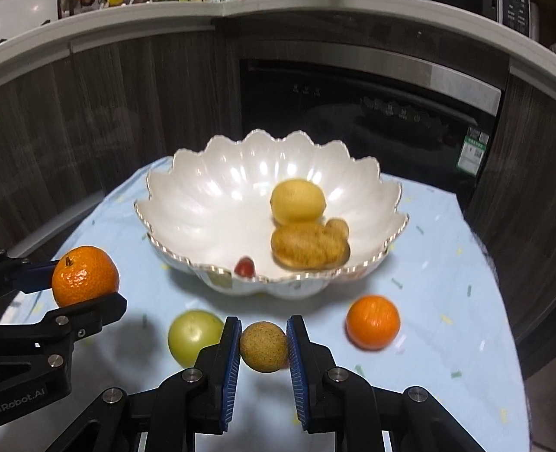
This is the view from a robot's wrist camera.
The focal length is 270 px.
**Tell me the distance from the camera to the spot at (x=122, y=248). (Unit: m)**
0.274

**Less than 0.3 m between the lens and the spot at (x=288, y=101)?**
nope

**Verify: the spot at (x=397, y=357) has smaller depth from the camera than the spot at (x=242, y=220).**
yep

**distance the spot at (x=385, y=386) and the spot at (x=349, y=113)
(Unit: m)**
0.491

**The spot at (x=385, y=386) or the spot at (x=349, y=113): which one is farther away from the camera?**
spot at (x=349, y=113)

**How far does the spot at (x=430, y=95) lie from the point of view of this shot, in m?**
0.379

